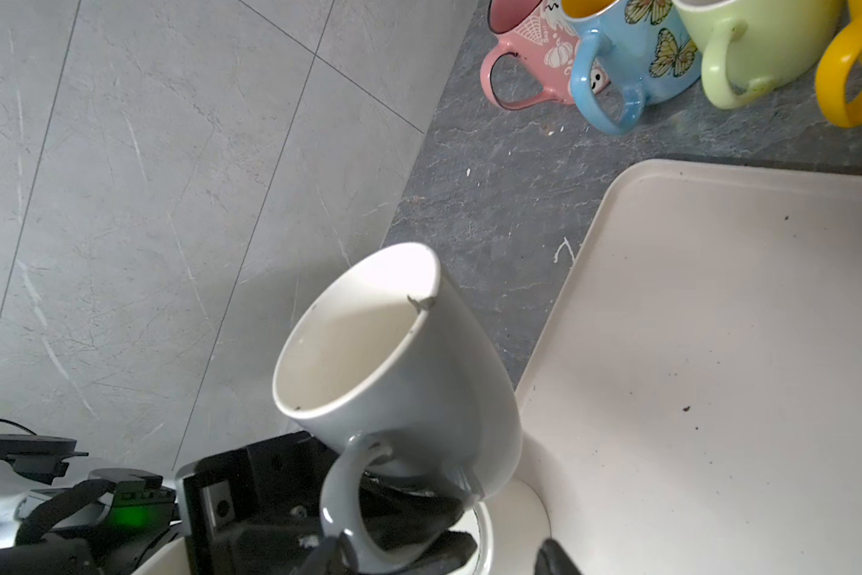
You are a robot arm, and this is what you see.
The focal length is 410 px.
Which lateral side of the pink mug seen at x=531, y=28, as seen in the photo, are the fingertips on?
left
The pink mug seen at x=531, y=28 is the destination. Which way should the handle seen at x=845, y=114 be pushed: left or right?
left
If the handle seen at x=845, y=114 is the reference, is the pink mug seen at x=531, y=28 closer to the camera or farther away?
farther
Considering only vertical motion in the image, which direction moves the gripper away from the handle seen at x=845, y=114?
down
